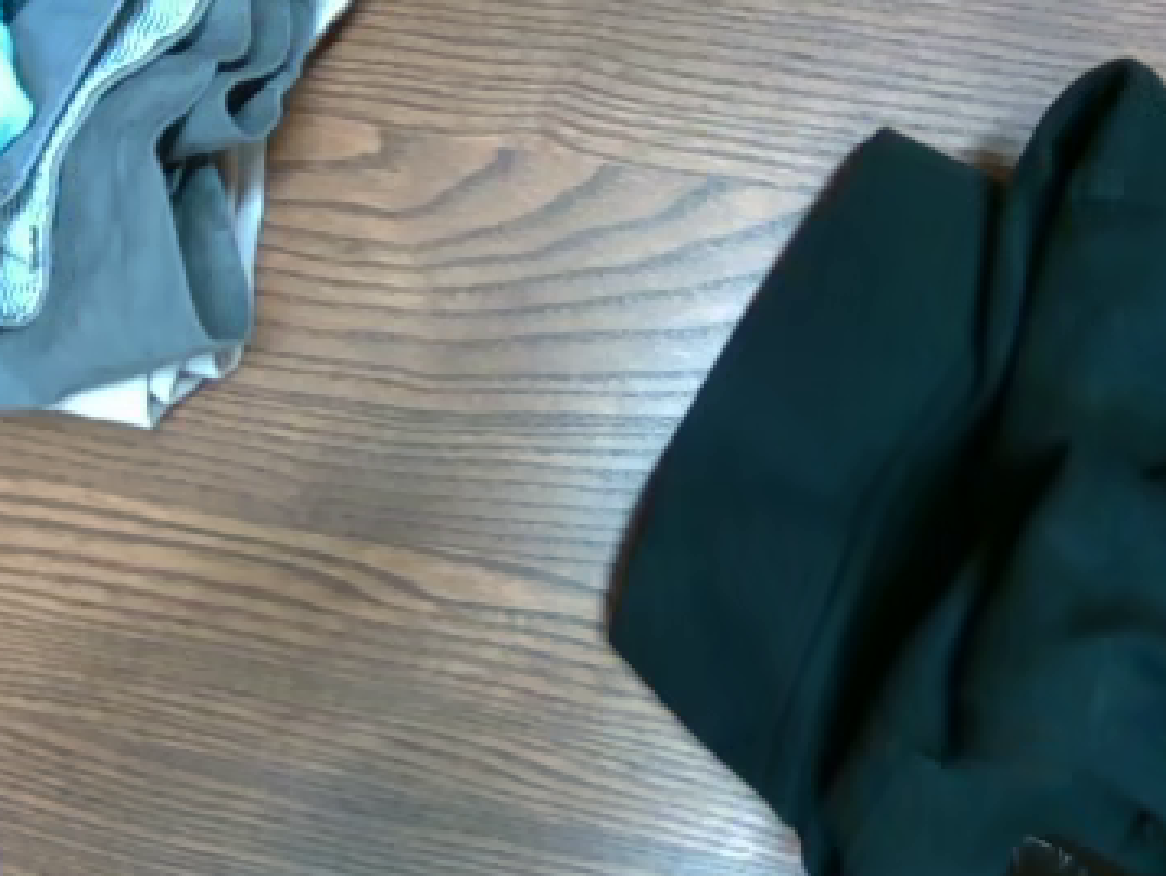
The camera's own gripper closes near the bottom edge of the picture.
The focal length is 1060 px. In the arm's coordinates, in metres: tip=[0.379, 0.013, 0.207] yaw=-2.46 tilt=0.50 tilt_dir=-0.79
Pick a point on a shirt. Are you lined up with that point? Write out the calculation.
Shirt: pixel (1151, 561)
Spot straight below the gripper: (538, 640)
Gap right in the picture ≈ 0.142 m
Gap up in the picture ≈ 0.026 m
Picture right, in the arm's axes = (cos(yaw), sin(yaw)) = (cos(-2.46), sin(-2.46)) = (-0.777, -0.630)
Picture up, in the arm's axes = (-sin(yaw), cos(yaw)) = (0.630, -0.777)
Move = gap right · picture right + gap up · picture up = 0.142 · (-0.777, -0.630) + 0.026 · (0.630, -0.777) = (-0.094, -0.110) m
Target = tip + move = (0.379, 0.013) + (-0.094, -0.110) = (0.285, -0.097) m
Distance to move = √((-0.094)² + (-0.110)²) = 0.145 m
Lined up (within 0.02 m)? 0.145 ≥ 0.02, so no
